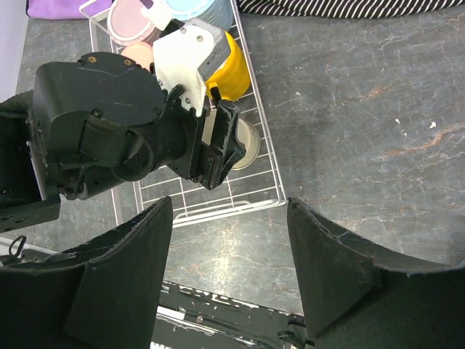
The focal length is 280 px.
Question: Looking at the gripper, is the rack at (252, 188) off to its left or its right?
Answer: Right

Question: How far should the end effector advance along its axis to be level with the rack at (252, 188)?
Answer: Approximately 0.213 m

